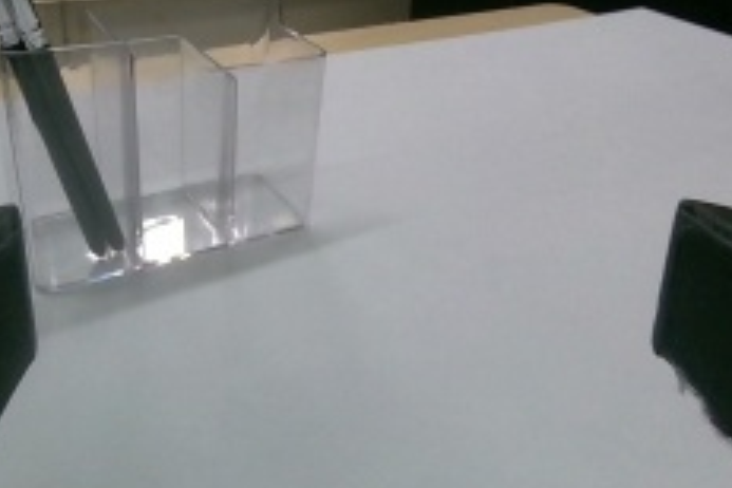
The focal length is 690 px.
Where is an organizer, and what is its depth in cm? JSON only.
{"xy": [185, 68], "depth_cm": 25.4}
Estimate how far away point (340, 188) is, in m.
0.362
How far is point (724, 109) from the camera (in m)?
0.481
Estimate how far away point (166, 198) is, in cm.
27.9
